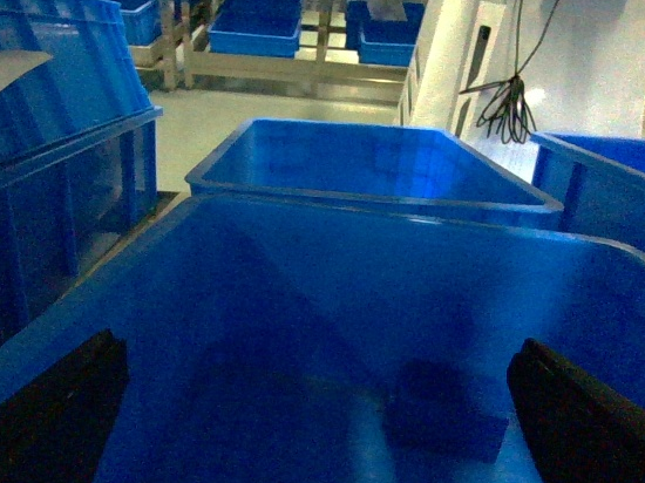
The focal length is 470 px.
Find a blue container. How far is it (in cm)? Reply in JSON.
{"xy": [385, 168], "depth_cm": 78.3}
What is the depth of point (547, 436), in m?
0.088
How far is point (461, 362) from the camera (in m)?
0.377
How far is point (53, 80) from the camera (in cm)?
51.3
